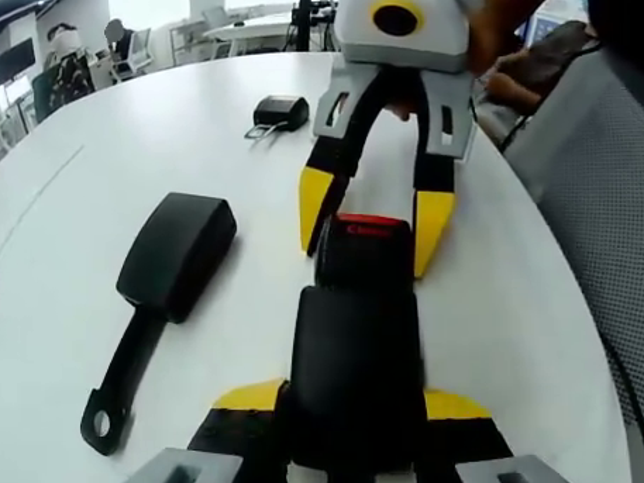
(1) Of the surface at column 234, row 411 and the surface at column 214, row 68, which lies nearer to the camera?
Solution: the surface at column 234, row 411
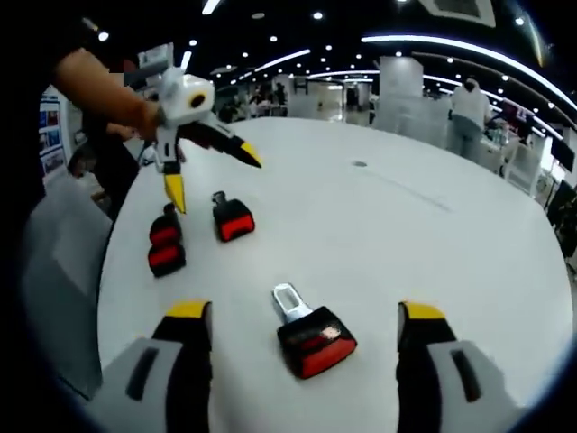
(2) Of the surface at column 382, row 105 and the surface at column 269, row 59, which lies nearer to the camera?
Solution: the surface at column 382, row 105
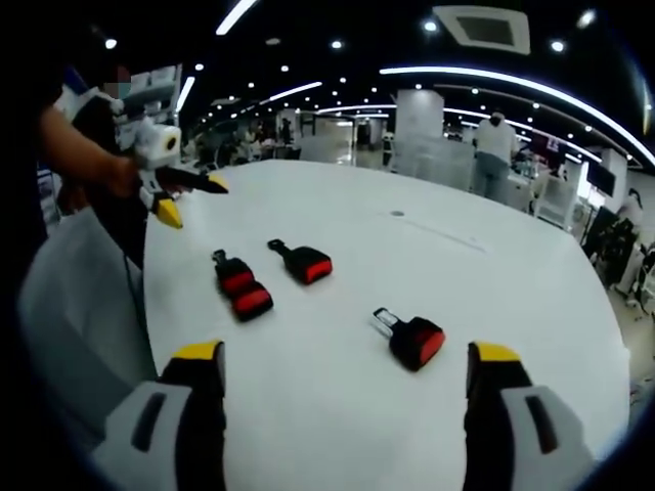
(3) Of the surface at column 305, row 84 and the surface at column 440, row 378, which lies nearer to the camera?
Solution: the surface at column 440, row 378
